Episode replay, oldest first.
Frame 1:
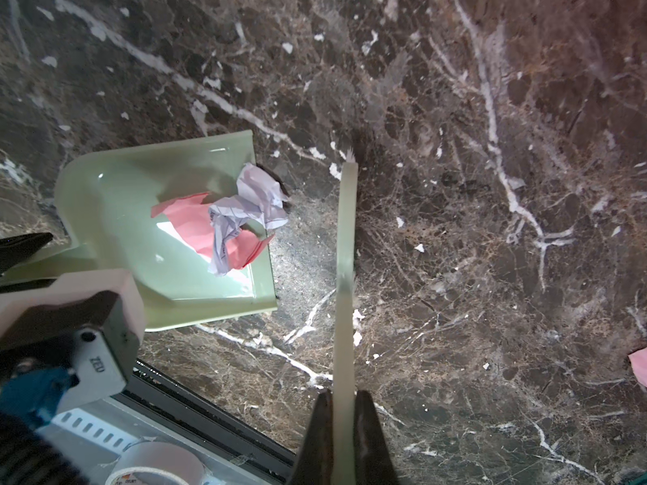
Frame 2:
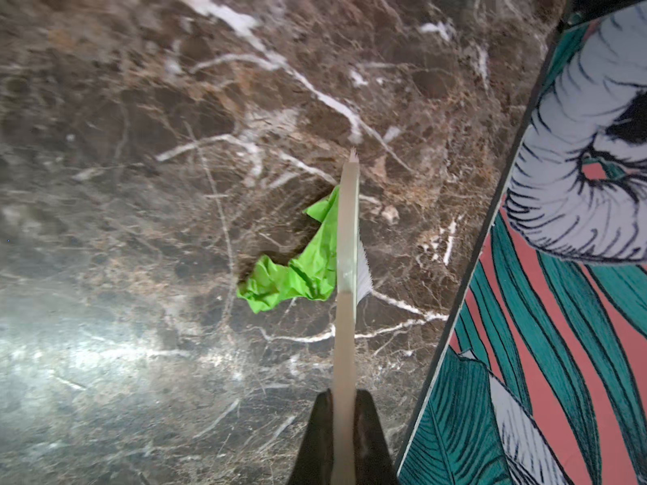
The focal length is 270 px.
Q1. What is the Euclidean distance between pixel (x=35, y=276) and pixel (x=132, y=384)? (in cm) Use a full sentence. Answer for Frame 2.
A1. Going straight from pixel (x=35, y=276) to pixel (x=132, y=384) covers 8.2 centimetres.

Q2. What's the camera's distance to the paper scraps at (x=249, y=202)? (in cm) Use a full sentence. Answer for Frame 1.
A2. Relative to the camera, the paper scraps at (x=249, y=202) sit at a depth of 20.5 centimetres.

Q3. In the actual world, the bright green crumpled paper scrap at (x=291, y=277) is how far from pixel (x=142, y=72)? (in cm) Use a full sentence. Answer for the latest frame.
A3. The 3D distance between the bright green crumpled paper scrap at (x=291, y=277) and pixel (x=142, y=72) comes to 13.2 centimetres.

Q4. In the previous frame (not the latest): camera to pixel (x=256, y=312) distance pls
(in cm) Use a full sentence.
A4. The picture puts pixel (x=256, y=312) at a depth of 24.3 centimetres.

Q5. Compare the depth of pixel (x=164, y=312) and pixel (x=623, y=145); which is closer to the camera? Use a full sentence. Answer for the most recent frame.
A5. Between pixel (x=164, y=312) and pixel (x=623, y=145), the one more in the foreground is pixel (x=164, y=312).

